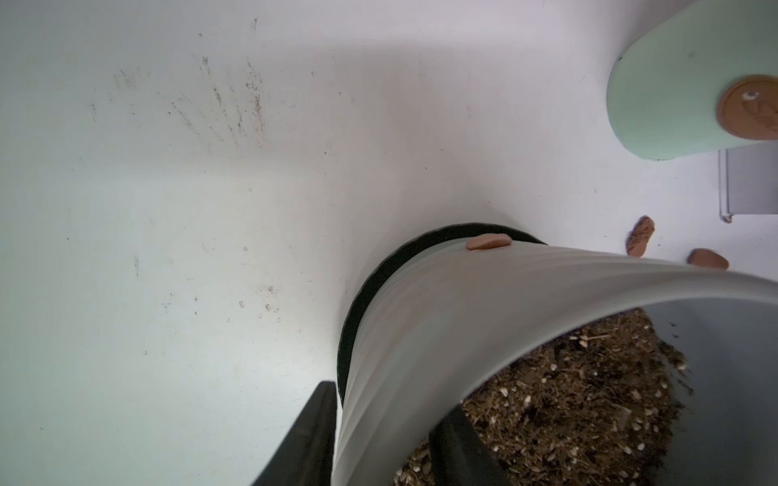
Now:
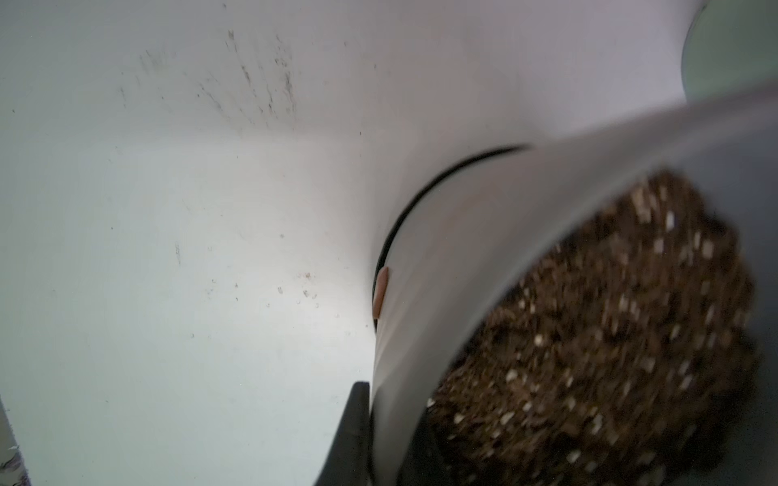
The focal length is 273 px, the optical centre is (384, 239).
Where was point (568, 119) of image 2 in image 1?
[513, 146]
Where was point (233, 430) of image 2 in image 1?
[182, 459]
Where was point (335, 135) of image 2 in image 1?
[301, 154]
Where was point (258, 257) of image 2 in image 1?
[220, 270]
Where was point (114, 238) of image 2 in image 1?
[69, 249]
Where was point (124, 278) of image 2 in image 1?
[74, 291]
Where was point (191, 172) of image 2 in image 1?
[156, 185]
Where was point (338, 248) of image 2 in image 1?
[301, 261]
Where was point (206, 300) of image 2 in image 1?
[162, 315]
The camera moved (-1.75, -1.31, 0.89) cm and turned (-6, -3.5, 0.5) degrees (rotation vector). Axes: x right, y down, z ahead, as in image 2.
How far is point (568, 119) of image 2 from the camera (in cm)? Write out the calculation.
Same point in image 1: (513, 146)
Lens distortion: small
Without the rotation = (513, 146) rotated by (6, 3.5, -0.5) degrees = (539, 108)
Shift in x = 539 − 568 = -29 px
Pixels from centre = 539 − 384 = 155 px
Depth = (focal length × move right − pixels from centre × move ahead) / shift = (273 × (-1.75) − 155 × 0.89) / (-29) = (-477.75 − 137.95) / (-29) = -615.7 / (-29) = 21.2 cm
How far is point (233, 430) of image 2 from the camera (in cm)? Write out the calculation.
Same point in image 1: (182, 459)
Lens distortion: small, but non-square pixels can throw off triangulation
Depth by eye ≈ 25.7 cm
